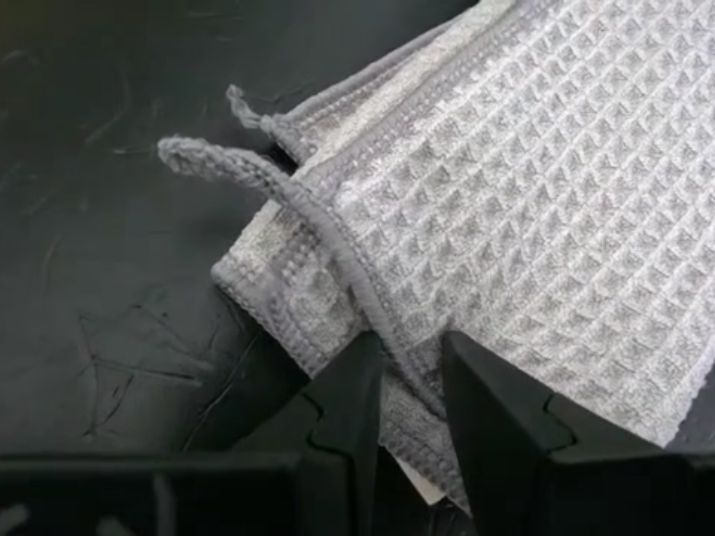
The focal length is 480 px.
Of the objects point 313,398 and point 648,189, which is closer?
point 313,398

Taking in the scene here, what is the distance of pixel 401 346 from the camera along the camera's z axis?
0.104m

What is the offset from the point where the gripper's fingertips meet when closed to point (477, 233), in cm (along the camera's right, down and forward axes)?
(1.6, -2.8, 0.6)

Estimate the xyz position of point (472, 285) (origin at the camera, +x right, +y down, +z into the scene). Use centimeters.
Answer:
(2.7, 0.4, 11.3)

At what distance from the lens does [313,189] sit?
0.342 ft

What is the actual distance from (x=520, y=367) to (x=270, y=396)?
5.8 cm

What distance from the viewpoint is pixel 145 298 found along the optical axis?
0.110 m

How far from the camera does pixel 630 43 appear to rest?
0.469 ft

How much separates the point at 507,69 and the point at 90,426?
0.133m

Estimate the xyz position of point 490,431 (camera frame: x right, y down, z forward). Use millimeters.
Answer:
(21, 25, 74)

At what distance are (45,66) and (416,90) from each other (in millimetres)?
90

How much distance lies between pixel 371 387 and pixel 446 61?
0.088m

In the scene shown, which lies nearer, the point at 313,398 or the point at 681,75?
the point at 313,398

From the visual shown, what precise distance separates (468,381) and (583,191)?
0.074 metres

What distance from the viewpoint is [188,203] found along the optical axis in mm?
116

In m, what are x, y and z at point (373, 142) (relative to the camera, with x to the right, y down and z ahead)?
(0.004, -0.029, 0.113)

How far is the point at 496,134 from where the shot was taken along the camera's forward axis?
12.2cm

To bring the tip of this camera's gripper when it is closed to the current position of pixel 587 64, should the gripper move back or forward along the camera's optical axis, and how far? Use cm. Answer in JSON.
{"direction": "forward", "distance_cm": 2.8}

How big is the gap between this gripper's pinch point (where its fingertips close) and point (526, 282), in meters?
0.035

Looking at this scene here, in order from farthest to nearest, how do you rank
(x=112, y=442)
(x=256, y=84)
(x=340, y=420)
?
(x=256, y=84), (x=112, y=442), (x=340, y=420)

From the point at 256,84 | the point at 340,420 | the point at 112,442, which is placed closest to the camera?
the point at 340,420

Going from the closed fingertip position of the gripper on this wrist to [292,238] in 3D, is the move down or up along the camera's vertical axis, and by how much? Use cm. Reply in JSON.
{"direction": "up", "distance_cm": 2.6}

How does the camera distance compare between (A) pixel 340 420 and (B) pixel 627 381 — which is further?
(B) pixel 627 381

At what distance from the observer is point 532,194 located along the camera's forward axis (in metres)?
0.123

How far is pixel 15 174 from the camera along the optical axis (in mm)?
110

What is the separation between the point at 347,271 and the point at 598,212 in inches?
2.92

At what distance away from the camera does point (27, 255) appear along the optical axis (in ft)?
0.350
